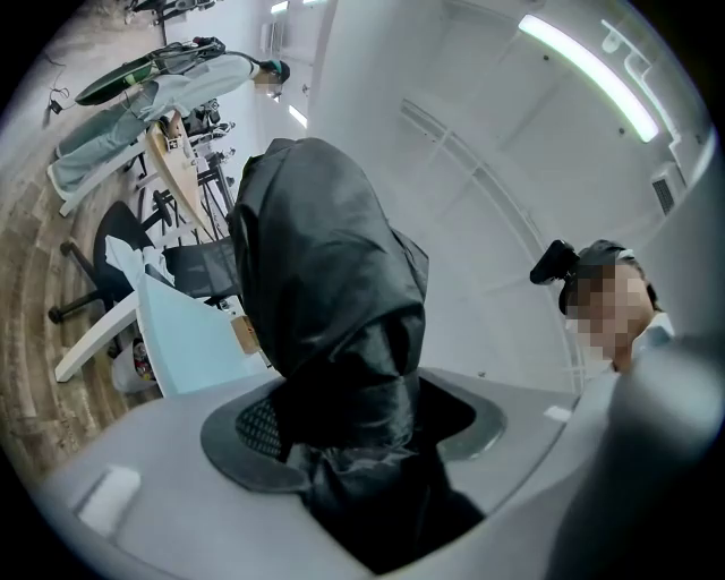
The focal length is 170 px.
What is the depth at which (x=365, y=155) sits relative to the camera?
2.316 metres

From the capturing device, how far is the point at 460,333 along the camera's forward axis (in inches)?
123.34

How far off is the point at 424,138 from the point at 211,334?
3.062 m

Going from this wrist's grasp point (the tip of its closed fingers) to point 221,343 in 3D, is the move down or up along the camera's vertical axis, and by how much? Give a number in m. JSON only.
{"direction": "down", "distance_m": 0.185}

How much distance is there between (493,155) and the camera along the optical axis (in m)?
1.259

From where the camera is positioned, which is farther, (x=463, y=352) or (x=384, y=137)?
(x=463, y=352)

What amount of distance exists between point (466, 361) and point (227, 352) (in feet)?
13.545

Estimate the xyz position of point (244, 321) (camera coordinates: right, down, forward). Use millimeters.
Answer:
(-619, 186, 805)

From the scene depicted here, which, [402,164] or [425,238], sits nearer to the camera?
[402,164]

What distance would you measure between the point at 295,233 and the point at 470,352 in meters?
4.024

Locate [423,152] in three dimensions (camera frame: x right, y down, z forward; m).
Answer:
(0.929, -1.976, 2.044)

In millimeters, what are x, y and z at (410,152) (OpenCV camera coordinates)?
(789, -2091, 2195)

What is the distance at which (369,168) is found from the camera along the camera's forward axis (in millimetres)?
2622

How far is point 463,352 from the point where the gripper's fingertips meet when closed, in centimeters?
405.8

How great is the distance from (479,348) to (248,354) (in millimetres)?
3654

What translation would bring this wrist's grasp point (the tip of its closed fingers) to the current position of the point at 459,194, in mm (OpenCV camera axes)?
(1369, -1334, 1890)

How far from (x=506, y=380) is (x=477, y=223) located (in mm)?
2937

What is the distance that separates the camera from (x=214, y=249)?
98.8cm

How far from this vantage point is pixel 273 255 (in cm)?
9.1

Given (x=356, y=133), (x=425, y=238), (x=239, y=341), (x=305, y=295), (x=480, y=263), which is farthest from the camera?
(x=425, y=238)

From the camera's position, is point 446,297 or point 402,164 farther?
point 446,297

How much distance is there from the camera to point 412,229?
3049 millimetres

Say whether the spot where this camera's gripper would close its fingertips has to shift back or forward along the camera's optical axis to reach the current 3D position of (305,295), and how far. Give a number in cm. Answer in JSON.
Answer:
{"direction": "back", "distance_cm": 2.2}

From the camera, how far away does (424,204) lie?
2566 mm

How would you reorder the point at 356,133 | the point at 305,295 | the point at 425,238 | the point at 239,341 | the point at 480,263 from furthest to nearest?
the point at 425,238 > the point at 480,263 > the point at 356,133 > the point at 239,341 > the point at 305,295

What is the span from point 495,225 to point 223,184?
3.210 meters

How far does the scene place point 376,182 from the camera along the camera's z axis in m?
3.058
